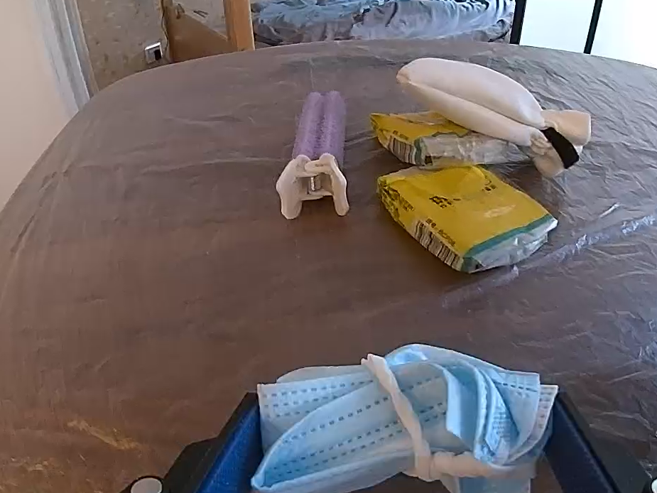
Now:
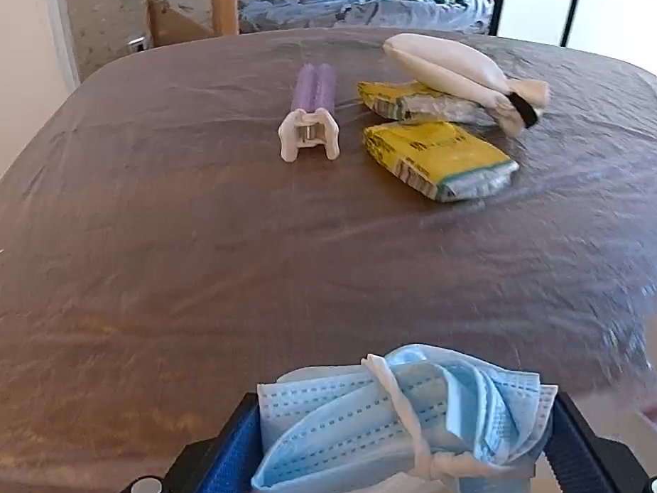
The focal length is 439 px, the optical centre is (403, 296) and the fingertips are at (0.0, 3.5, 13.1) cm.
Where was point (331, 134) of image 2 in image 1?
[338, 187]
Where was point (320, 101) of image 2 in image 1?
[326, 142]
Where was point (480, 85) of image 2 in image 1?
[512, 120]
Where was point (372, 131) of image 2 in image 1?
[387, 181]
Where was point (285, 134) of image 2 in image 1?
[285, 188]
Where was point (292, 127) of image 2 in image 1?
[293, 179]
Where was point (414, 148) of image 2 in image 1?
[436, 205]
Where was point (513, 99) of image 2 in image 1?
[550, 134]
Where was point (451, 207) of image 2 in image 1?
[480, 278]
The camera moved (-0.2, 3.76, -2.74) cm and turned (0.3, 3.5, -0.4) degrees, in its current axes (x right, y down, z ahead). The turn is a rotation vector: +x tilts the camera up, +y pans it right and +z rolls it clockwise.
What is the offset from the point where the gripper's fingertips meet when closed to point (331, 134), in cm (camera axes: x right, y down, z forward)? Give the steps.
Same point in image 1: (338, 187)
Lens distortion: too large to triangulate
Depth by eye ≈ 22.2 cm
Right of the camera ≈ -3.8 cm
Down from the camera ≈ -8.7 cm
Offset = (right, down, depth) − fingertips = (-3.8, -8.7, 22.2) − (0.0, 3.5, 13.1) = (-3.8, -12.2, 9.1) cm
Between the fingers? no
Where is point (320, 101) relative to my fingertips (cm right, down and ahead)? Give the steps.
Same point in image 1: (326, 142)
Lens distortion: too large to triangulate
Depth by eye ≈ 23.5 cm
Right of the camera ≈ -4.8 cm
Down from the camera ≈ -11.4 cm
Offset = (right, down, depth) − fingertips = (-4.8, -11.4, 23.5) − (0.0, 3.5, 13.1) = (-4.8, -14.9, 10.4) cm
Between the fingers? no
